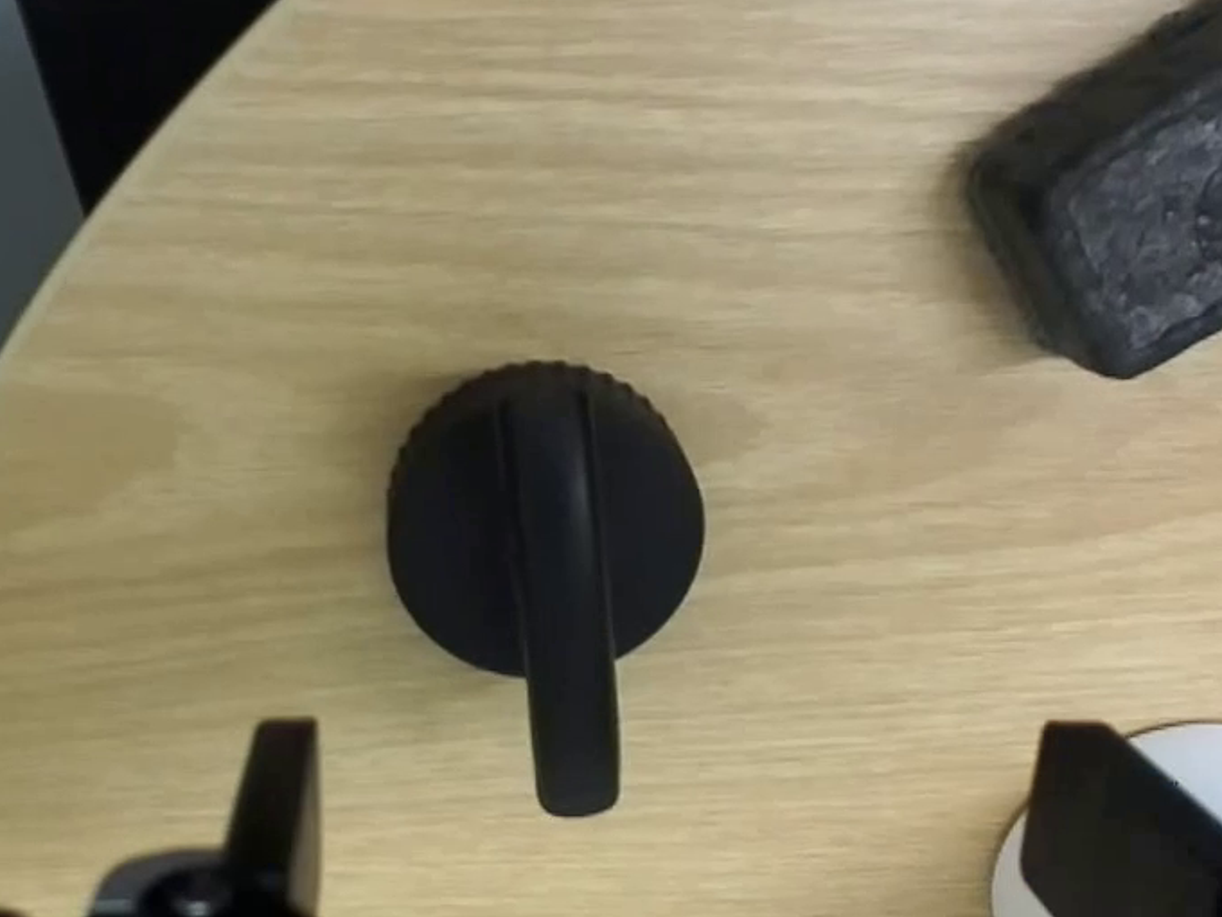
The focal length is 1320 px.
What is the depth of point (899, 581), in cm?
31.1
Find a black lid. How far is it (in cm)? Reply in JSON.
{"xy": [477, 520], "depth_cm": 26.9}
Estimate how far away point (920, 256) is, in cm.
27.1
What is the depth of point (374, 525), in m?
0.30
